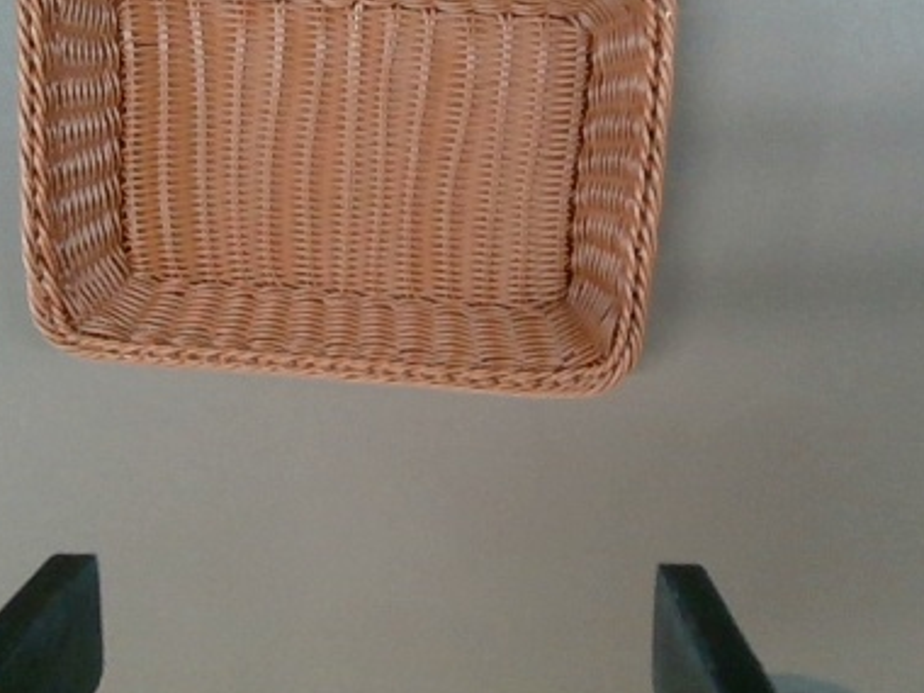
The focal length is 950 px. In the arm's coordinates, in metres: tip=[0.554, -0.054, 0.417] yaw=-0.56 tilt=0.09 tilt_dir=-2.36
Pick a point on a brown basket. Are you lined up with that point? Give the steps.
Brown basket: pixel (336, 149)
Where the gripper would land: (435, 241)
Gap right in the picture: about -0.057 m
Gap up in the picture: about 0.057 m
Picture right, in the arm's axes = (cos(yaw), sin(yaw)) = (cos(-0.56), sin(-0.56)) = (0.847, -0.531)
Picture up, in the arm's axes = (-sin(yaw), cos(yaw)) = (0.531, 0.847)
Move = gap right * picture right + gap up * picture up = -0.057 * (0.847, -0.531) + 0.057 * (0.531, 0.847) = (-0.018, 0.079) m
Target = tip + move = (0.554, -0.054) + (-0.018, 0.079) = (0.536, 0.025) m
Length of the move = sqrt((-0.018)^2 + 0.079^2) = 0.081 m
Lined up (within 0.02 m)? 0.081 >= 0.02, so no
